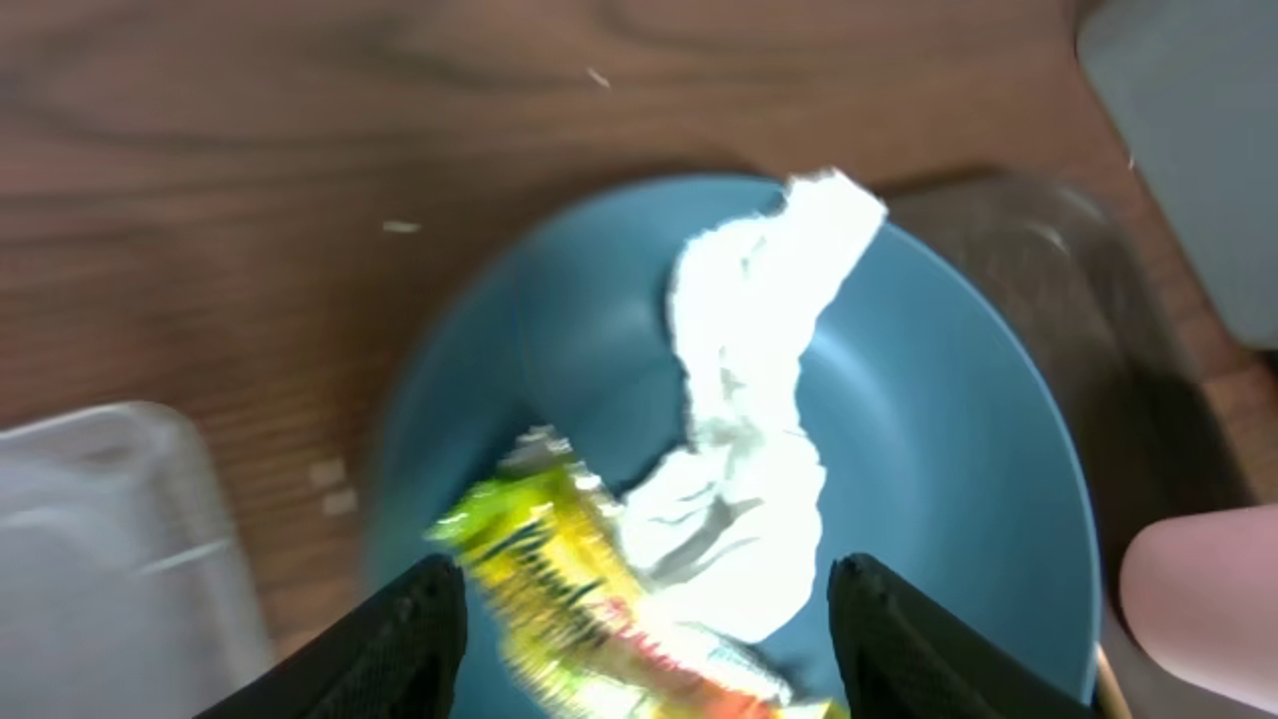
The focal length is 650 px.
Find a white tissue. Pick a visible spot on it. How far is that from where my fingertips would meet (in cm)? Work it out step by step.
Where the fingertips would meet: pixel (637, 589), depth: about 9.5 cm
White tissue: pixel (721, 520), depth: about 20.2 cm
Forward = object depth - fingertip depth = 20.2 - 9.5 = 10.7 cm
Right of the fingertips: about 2.5 cm
Down from the fingertips: about 1.6 cm
Straight-line distance = sqrt(forward^2 + right^2 + down^2) = sqrt(10.7^2 + 2.5^2 + 1.6^2) = 11.1 cm
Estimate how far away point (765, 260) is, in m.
0.193
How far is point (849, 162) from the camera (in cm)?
26.5
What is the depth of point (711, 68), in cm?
26.2
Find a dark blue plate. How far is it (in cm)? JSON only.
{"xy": [955, 492], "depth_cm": 21.5}
